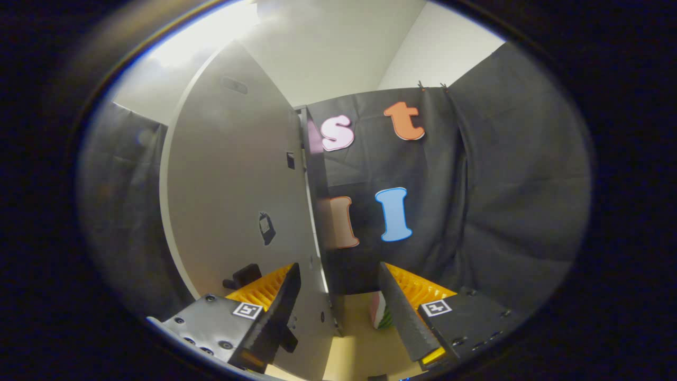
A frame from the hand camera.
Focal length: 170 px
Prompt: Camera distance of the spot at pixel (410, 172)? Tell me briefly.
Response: Maybe 823 mm.

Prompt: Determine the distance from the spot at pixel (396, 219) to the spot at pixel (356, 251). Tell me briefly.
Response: They're about 280 mm apart.

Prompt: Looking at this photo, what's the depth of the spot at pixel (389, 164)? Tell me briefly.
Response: About 840 mm from the camera.

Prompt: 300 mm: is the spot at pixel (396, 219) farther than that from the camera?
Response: yes

